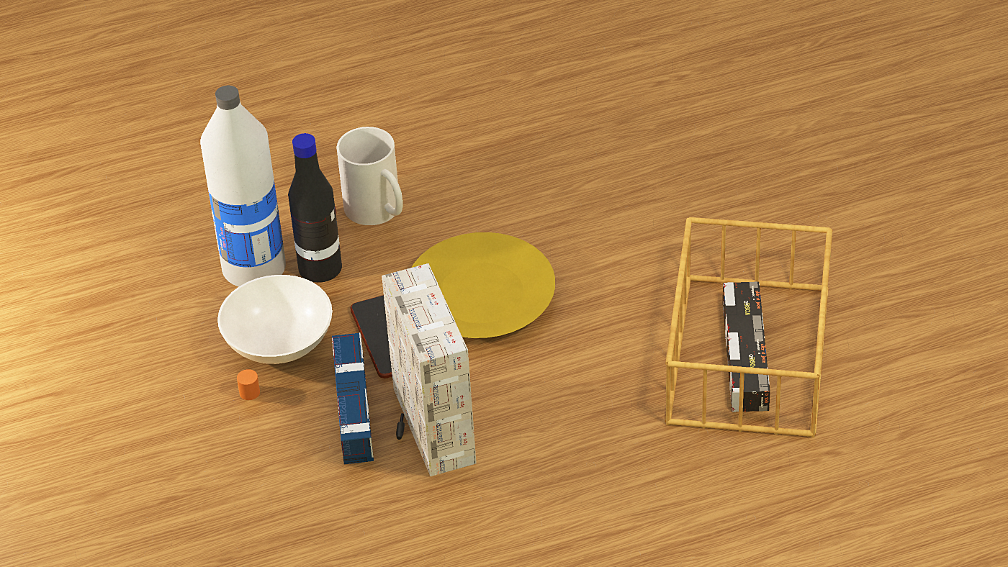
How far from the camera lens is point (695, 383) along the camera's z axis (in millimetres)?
3231

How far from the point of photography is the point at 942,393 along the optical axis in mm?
3201

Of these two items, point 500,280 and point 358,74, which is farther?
point 358,74

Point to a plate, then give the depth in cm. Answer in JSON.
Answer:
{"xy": [491, 281], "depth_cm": 337.3}

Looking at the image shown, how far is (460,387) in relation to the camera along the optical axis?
304.2 cm

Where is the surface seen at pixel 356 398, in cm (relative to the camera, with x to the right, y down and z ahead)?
(-18.7, 14.7, 317.3)

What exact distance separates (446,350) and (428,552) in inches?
10.05

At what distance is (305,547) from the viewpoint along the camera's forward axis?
3.064 metres

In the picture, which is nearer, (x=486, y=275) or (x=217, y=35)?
(x=486, y=275)

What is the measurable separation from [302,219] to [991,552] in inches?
39.14

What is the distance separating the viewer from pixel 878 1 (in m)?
3.770

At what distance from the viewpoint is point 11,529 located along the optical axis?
3.104m

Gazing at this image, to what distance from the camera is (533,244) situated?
342.7cm

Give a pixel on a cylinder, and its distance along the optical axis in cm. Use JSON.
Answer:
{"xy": [248, 384], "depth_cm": 322.1}

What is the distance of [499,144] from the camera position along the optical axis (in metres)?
3.576

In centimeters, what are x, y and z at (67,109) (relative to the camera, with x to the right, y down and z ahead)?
(-64.2, -25.7, 366.9)

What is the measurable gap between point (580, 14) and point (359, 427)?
3.011 feet

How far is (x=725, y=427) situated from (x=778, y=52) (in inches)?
29.71

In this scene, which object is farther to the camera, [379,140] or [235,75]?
[235,75]
